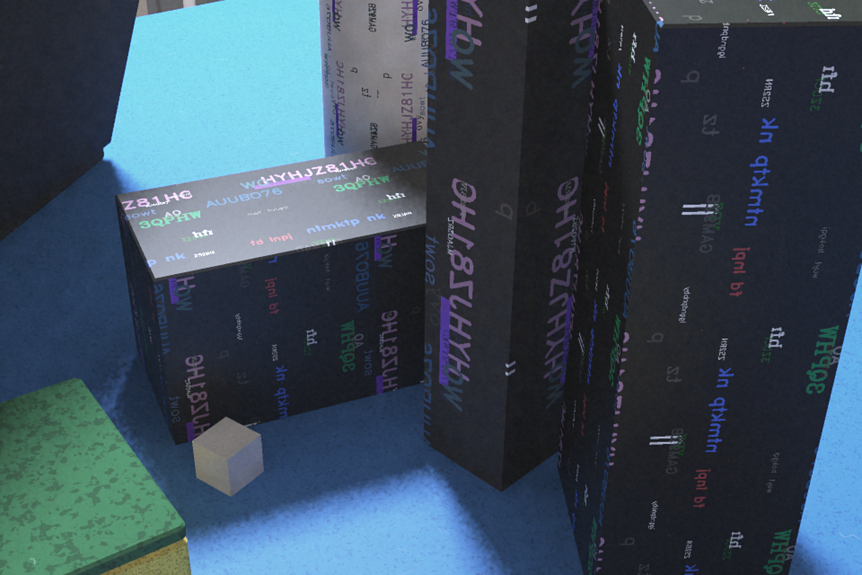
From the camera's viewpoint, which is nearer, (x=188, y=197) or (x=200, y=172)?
(x=188, y=197)

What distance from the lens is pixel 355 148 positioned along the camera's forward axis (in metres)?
0.543

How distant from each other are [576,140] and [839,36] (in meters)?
0.109

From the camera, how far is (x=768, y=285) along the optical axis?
0.333 m

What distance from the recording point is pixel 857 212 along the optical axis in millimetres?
323

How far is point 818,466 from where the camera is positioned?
459mm

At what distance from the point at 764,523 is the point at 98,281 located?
0.323m

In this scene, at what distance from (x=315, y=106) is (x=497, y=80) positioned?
37.6 centimetres

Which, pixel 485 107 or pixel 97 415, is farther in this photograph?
pixel 97 415

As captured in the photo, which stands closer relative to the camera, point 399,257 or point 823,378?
point 823,378

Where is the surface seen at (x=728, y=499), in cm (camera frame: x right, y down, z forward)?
(9.1, 6.5, 37.5)

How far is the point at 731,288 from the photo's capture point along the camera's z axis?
1.092 ft

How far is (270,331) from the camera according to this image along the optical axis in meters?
0.455

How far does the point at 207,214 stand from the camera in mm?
463

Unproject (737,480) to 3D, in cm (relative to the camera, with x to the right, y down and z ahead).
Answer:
(9.3, 5.8, 37.1)

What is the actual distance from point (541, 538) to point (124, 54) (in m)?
0.348

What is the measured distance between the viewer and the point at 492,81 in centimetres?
36.7

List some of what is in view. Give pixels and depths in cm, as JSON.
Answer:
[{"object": "cube", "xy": [228, 455], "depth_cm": 43.3}]
